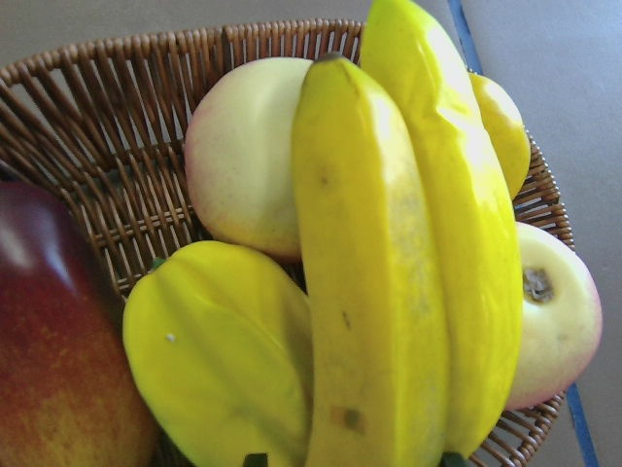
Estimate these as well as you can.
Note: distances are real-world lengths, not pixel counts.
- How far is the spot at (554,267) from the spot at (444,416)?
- I get 0.087 metres.
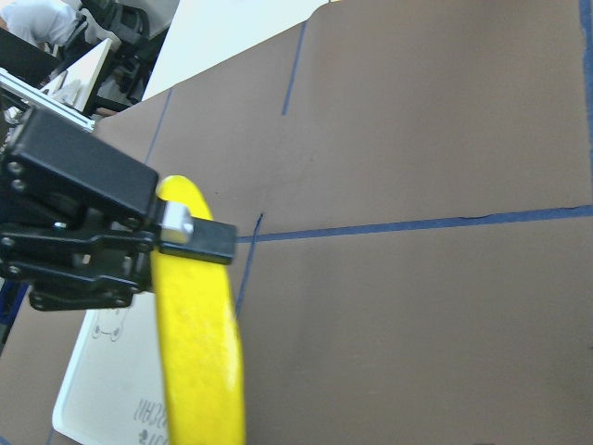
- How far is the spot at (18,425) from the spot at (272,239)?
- I get 0.688 metres.
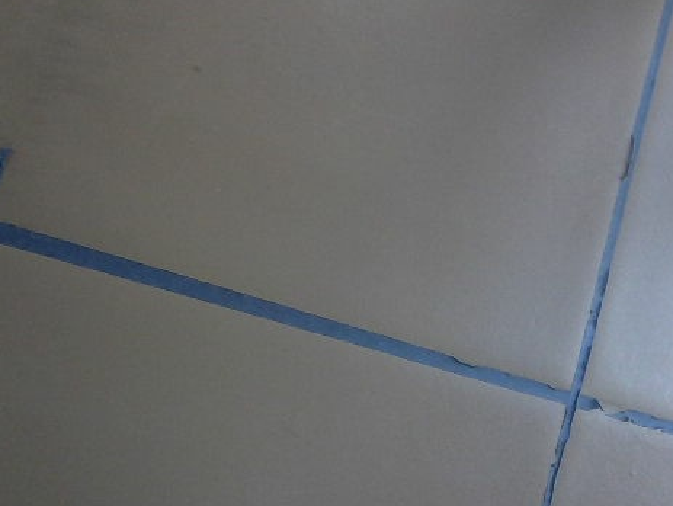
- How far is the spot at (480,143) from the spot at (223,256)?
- I get 0.188 metres.
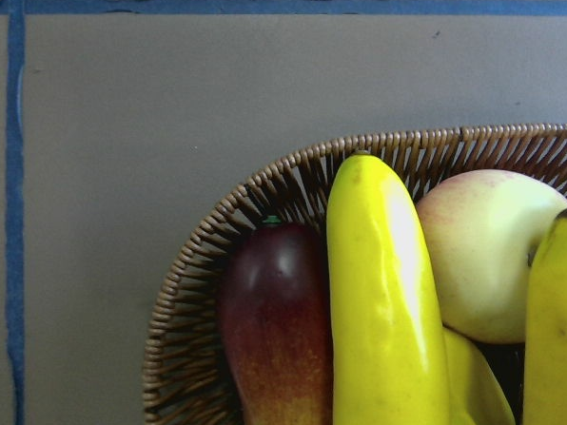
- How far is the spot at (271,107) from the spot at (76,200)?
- I get 0.121 metres.
